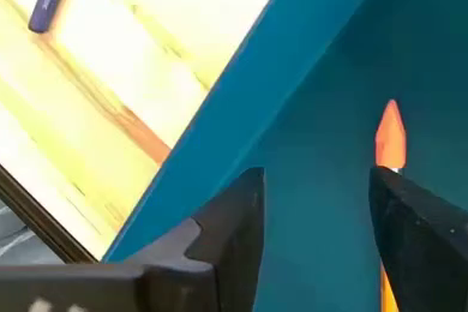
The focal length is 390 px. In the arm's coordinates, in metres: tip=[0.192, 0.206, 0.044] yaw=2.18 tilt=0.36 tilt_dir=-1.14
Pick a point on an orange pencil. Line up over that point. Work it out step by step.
Orange pencil: at (390, 133)
Going straight down, the gripper lands at: (356, 128)
Gap right in the image ≈ 0.014 m
Gap up in the image ≈ 0.000 m
Image right, in the arm's axes = (cos(yaw), sin(yaw)) = (cos(2.18), sin(2.18)) = (-0.572, 0.820)
Image up, in the arm's axes = (-sin(yaw), cos(yaw)) = (-0.820, -0.572)
Move = gap right × image right + gap up × image up = 0.014 × (-0.572, 0.820) + 0.000 × (-0.820, -0.572) = (-0.008, 0.011) m
New position = tip + move = (0.192, 0.206) + (-0.008, 0.011) = (0.184, 0.217) m
Length of the move = √((-0.008)² + 0.011²) = 0.014 m
Lined up to begin with (within 0.02 m)? 0.014 < 0.02, so yes
